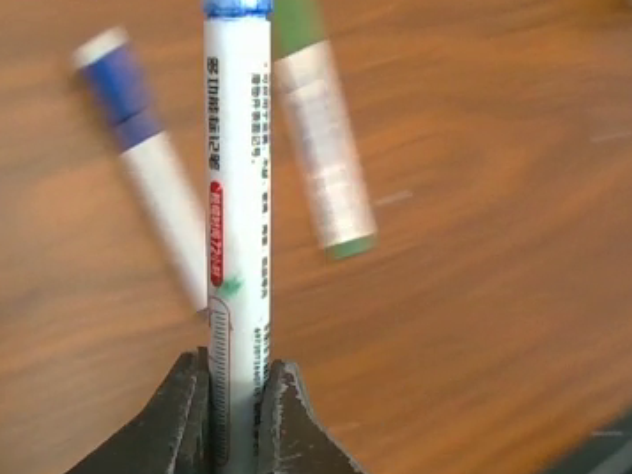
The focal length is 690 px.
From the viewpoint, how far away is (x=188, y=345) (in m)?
0.262

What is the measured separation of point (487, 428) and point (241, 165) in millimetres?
286

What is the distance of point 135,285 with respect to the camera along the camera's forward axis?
0.253 meters

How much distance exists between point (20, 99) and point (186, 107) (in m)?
0.066

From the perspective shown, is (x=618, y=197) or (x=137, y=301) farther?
(x=618, y=197)

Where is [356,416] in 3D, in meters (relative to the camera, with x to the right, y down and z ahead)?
(0.018, 0.080, 0.307)

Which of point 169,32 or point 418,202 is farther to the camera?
point 418,202

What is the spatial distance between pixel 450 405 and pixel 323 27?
0.195 meters

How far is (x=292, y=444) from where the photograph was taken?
0.310ft

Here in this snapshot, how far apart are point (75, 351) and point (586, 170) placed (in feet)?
1.140

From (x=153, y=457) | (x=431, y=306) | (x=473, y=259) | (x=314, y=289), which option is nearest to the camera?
(x=153, y=457)

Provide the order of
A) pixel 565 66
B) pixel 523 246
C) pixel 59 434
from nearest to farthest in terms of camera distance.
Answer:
1. pixel 59 434
2. pixel 523 246
3. pixel 565 66

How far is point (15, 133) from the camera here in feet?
0.772

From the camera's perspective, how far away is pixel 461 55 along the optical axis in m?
0.392

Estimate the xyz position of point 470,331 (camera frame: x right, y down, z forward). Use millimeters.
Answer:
(79, 49, 361)

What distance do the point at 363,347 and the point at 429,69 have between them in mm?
156

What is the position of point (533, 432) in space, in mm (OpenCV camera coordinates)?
(119, 107, 380)

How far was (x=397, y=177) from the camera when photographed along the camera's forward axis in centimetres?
34.6

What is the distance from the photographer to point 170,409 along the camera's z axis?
0.355ft

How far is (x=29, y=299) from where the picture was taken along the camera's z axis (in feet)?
0.750

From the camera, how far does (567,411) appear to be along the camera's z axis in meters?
0.402

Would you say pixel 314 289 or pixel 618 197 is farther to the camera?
pixel 618 197

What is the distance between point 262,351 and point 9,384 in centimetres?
13.5
